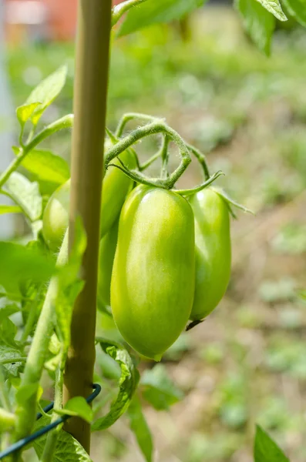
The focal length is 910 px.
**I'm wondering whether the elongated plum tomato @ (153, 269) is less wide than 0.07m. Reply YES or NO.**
YES

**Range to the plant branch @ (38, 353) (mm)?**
366mm

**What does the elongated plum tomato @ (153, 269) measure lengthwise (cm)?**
7.6cm

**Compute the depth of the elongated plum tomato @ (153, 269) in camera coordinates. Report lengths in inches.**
15.9in

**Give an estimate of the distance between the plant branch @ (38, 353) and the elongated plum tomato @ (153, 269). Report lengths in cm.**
6.7cm

